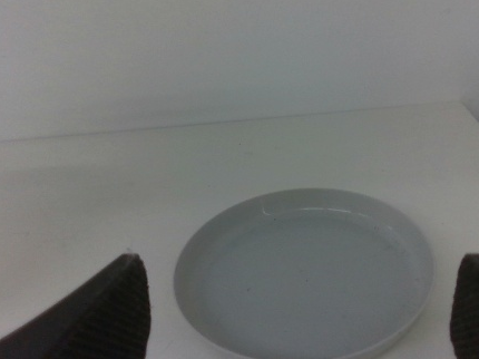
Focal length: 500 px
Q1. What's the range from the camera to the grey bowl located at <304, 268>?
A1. About 15.0 inches

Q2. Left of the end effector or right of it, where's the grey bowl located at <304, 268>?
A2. Right

